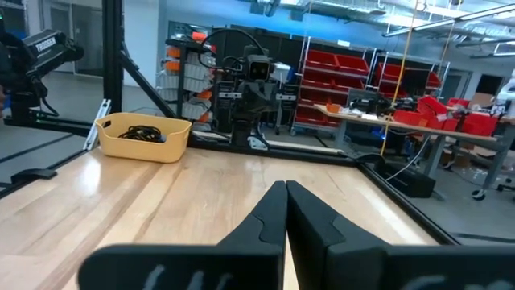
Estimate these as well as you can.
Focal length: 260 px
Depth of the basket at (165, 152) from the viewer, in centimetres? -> 58.7cm
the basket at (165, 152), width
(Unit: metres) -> 0.186m
